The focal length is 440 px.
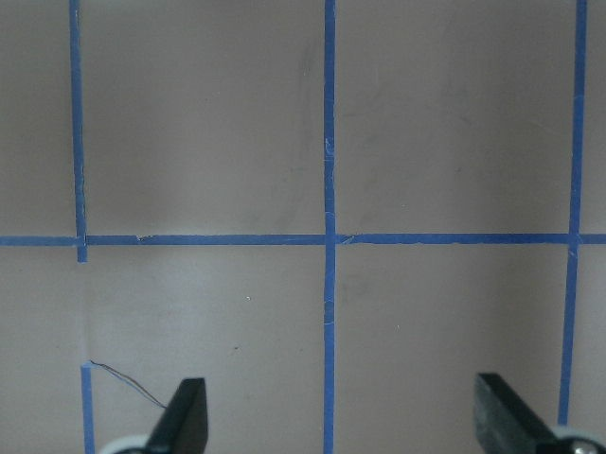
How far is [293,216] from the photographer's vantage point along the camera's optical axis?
0.430 meters

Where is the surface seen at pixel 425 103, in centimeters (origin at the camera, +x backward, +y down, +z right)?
(-41.9, -11.6, 11.2)

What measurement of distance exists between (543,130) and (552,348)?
0.712 ft

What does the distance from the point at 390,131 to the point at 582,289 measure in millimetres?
248

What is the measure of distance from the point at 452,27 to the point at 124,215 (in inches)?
14.30

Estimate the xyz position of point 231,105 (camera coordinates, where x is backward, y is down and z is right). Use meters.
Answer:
(-0.421, -0.114, -0.074)

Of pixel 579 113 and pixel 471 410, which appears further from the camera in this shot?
pixel 471 410

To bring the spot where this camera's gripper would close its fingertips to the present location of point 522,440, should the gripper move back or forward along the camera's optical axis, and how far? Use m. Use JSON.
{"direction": "back", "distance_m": 0.047}

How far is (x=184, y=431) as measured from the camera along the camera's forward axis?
0.119 meters

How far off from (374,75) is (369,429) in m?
0.355

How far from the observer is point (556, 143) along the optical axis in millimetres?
421

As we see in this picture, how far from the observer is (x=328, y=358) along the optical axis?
44.2 cm

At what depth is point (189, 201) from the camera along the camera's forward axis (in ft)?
1.409

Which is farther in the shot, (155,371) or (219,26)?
(155,371)

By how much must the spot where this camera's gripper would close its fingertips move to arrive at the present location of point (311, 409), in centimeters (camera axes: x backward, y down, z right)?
(-28.7, 12.9, -0.8)

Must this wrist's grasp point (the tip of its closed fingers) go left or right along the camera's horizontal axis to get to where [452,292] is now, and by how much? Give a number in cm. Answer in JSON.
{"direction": "right", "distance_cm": 13.2}

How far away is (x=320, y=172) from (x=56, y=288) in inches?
11.38

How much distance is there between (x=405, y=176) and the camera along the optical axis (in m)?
0.425

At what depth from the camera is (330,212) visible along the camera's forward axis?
0.429 m

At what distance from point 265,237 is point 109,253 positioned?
156 mm

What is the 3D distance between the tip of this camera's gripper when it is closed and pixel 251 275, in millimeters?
284

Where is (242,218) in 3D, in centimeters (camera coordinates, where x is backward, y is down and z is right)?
(-43.0, -0.6, -6.5)

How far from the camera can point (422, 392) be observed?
0.445 meters

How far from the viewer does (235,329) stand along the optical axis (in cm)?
44.0
